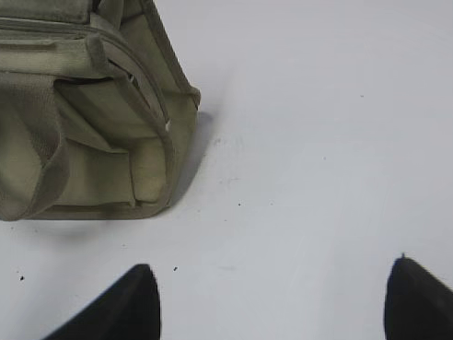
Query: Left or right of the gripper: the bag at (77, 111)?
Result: left
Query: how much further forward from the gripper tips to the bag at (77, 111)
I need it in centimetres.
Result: 24.3 cm
